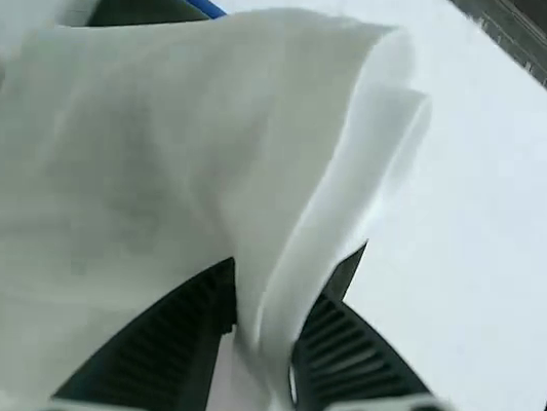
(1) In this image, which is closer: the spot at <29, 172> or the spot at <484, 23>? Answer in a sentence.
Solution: The spot at <29, 172> is in front.
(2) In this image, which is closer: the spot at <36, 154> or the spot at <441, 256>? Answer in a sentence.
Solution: The spot at <36, 154> is in front.
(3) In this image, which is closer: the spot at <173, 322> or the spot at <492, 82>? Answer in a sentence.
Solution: The spot at <173, 322> is in front.
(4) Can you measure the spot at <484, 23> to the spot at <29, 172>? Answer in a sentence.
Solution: The distance is about 146.3 centimetres.
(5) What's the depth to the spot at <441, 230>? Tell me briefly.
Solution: Maybe 33.8 centimetres.
